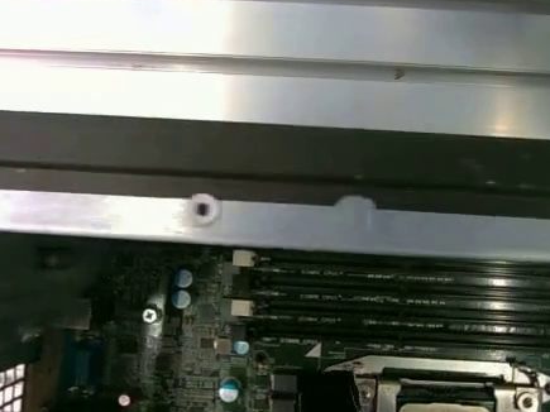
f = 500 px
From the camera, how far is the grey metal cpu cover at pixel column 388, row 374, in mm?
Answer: It's roughly 215 mm from the lens.
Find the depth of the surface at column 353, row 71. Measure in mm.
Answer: 257 mm.
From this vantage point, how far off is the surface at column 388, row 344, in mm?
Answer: Roughly 217 mm from the viewpoint.
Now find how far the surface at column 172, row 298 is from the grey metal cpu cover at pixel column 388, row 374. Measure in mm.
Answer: Around 99 mm.
